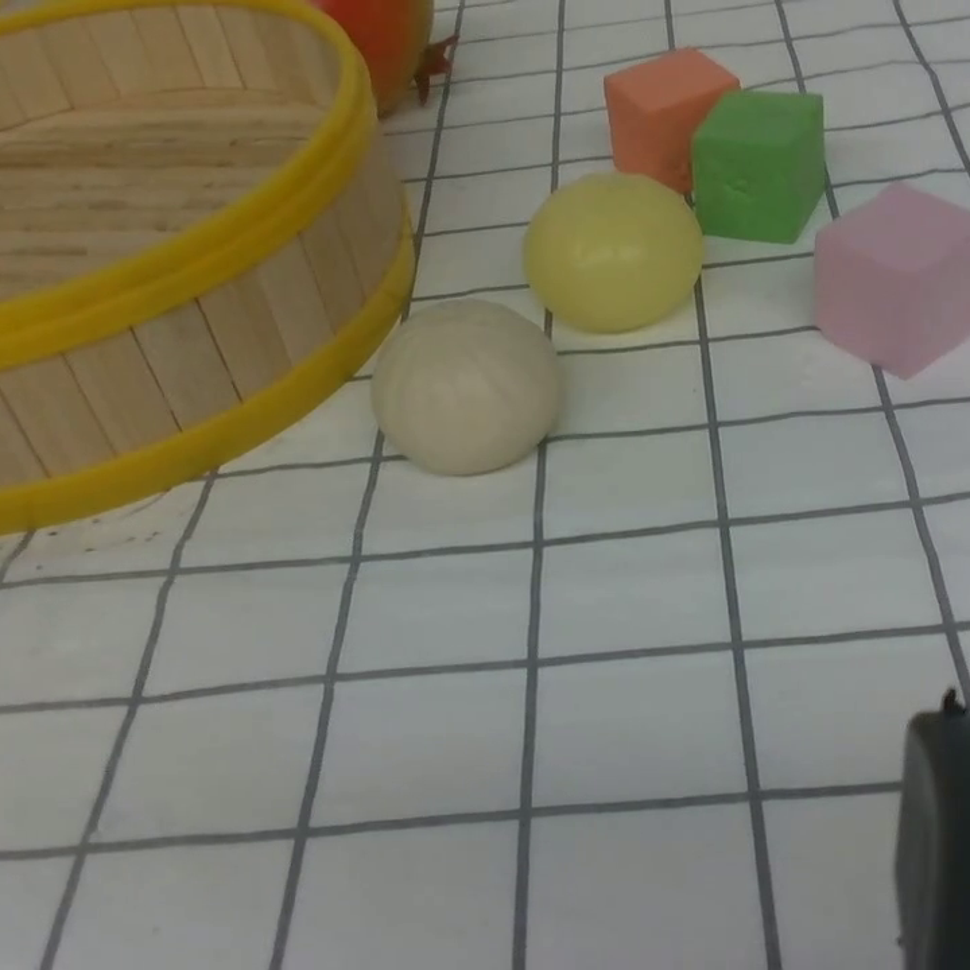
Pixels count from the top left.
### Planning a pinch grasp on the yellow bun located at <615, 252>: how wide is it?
5.5 cm

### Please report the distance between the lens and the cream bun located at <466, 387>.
32.4 cm

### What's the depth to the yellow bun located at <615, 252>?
35.9 cm

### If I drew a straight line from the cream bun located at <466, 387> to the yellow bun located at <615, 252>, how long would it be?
6.8 cm

